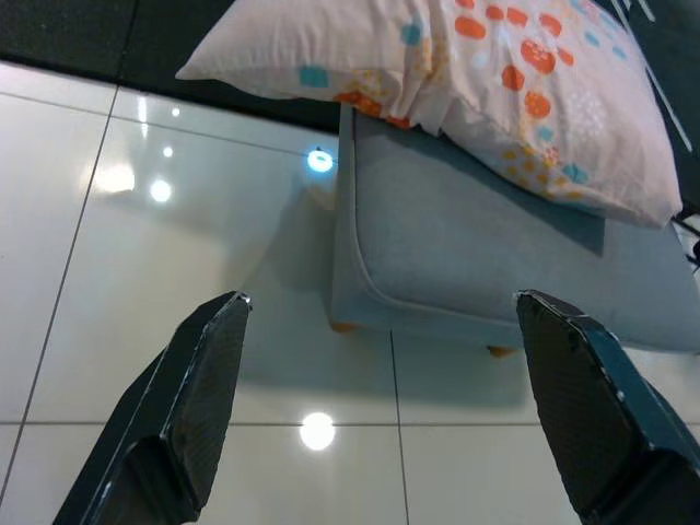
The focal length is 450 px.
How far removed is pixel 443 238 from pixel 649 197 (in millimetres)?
263

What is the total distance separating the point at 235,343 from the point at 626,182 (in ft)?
1.949

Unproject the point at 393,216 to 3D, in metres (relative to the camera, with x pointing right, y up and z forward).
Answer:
(0.048, 0.059, 0.544)

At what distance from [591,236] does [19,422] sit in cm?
86.9

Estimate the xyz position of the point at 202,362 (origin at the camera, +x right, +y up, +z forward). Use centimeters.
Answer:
(-2.7, -1.7, 8.0)

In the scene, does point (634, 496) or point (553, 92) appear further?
point (553, 92)

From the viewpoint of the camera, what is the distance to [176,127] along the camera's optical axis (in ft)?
3.207

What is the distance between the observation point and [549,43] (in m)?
0.548

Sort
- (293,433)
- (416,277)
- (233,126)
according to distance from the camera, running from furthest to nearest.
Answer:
(233,126) > (293,433) > (416,277)

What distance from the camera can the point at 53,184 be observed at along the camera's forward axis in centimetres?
83.8

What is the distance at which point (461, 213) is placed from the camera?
572mm

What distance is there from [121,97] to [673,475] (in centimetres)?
112.3

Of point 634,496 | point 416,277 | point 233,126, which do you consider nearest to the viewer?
point 634,496

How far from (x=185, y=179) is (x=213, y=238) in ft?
0.488

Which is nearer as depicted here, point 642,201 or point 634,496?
point 634,496

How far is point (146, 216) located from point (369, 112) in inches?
20.29

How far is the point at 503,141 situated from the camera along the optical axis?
1.836 feet

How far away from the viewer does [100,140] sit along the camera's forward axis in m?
0.908

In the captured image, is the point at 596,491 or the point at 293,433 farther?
the point at 293,433

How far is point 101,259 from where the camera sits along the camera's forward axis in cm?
80.7

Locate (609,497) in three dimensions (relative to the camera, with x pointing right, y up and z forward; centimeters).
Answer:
(4.2, -3.8, 7.4)

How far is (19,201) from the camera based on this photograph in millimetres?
804

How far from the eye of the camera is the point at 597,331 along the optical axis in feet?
0.274
